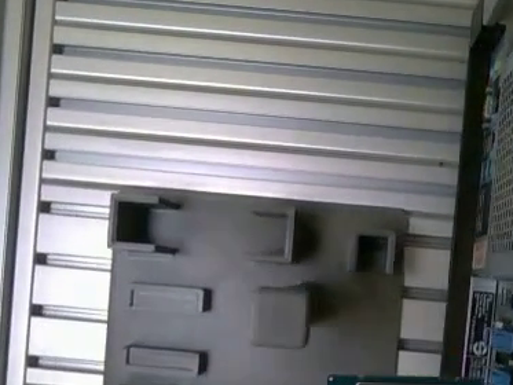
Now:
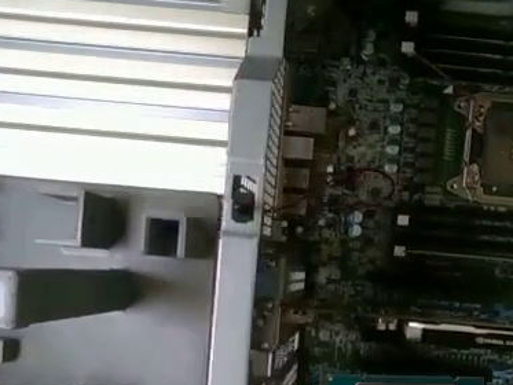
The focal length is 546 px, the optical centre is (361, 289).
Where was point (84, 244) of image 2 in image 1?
[292, 260]
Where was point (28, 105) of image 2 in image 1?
[216, 121]
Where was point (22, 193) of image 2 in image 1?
[212, 208]
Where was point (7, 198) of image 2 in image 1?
[197, 213]
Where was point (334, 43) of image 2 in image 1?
out of view
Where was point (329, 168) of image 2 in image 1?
out of view
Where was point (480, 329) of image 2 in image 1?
out of view
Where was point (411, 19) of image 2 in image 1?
out of view
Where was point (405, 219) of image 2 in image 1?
out of view
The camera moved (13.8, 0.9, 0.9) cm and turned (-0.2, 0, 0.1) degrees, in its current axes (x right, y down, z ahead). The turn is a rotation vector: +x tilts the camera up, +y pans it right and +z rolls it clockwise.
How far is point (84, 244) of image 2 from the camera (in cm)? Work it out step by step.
In image 1: (292, 260)
Lens distortion: small
With the camera's turn undone = (292, 260) rotated by (0.2, 0, -0.1) degrees = (292, 258)
Disparity in x = 292 − 84 = 208 px
Pixels from centre = 292 − 361 = -69 px
Depth = (focal length × move right − pixels from centre × move ahead) ÷ disparity = (546 × 13.8 − (-69) × 0.9) ÷ 208 = (7534.8 − (-62.1)) ÷ 208 = 7596.9 ÷ 208 = 36.5 cm
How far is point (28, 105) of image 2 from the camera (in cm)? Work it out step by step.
In image 1: (216, 121)
Lens distortion: too large to triangulate
Depth by eye ≈ 40.0 cm
